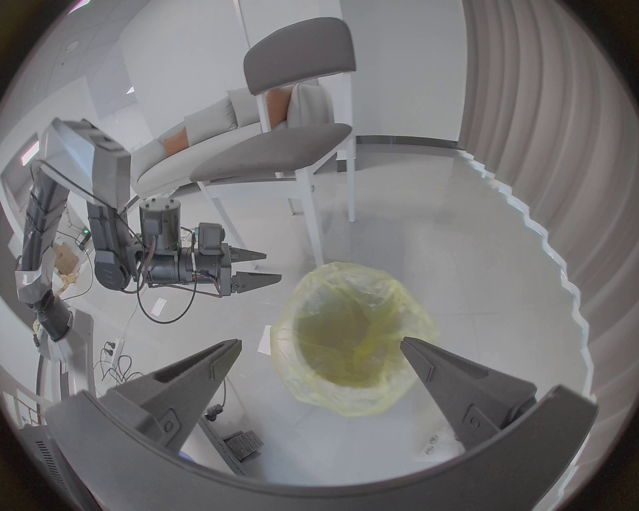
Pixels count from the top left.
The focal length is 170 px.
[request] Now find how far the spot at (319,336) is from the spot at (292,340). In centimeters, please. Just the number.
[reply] 7.9
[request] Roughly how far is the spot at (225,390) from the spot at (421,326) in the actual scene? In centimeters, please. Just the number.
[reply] 57.0
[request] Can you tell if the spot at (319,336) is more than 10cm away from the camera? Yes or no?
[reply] Yes
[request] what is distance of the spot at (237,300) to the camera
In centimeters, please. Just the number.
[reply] 62.5
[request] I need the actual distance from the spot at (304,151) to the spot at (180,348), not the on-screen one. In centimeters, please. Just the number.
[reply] 78.3
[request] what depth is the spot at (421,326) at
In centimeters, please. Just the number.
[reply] 23.1
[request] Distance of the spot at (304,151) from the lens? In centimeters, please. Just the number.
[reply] 27.7
